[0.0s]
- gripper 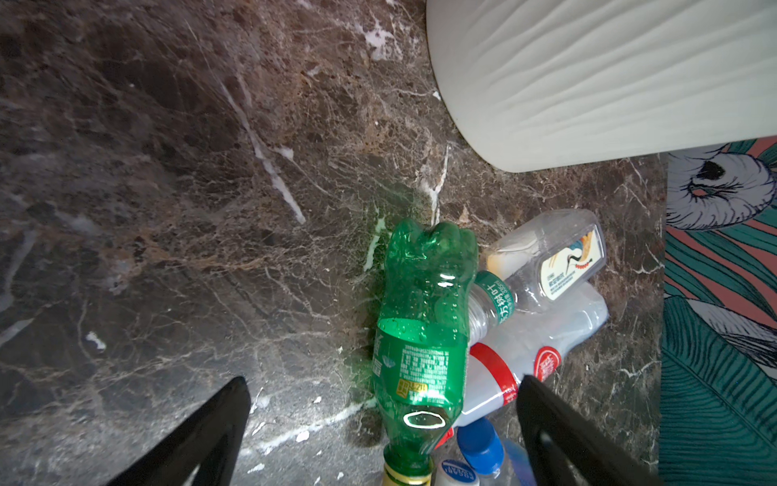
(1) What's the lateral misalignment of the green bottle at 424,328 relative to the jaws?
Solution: That's 1.0 inches right.
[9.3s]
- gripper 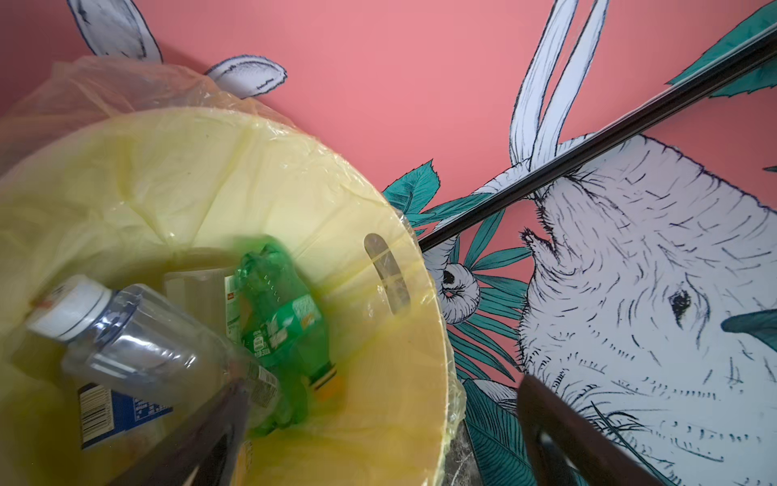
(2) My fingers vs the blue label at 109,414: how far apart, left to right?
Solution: Just about 7.5 inches left.
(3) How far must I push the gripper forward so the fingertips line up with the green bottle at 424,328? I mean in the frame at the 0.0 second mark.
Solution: 2.2 inches ahead.
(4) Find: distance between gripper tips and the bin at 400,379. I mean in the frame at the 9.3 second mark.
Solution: The fingertips are 6.6 inches from the bin at 400,379.
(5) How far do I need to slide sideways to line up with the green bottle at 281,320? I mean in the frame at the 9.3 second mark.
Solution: It's 3.7 inches left.
